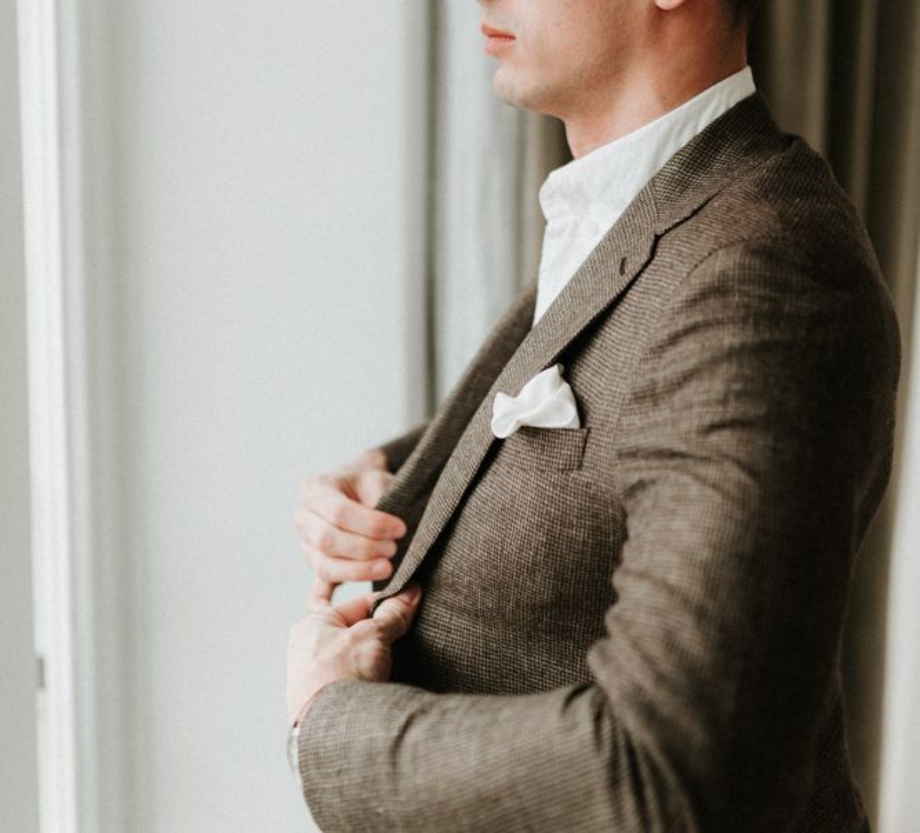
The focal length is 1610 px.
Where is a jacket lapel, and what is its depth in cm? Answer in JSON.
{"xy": [592, 298], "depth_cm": 109.2}
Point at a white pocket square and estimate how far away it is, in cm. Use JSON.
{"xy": [537, 404], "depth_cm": 107.7}
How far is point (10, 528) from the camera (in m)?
1.37
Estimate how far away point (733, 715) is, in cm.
91.6
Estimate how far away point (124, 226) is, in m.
1.55
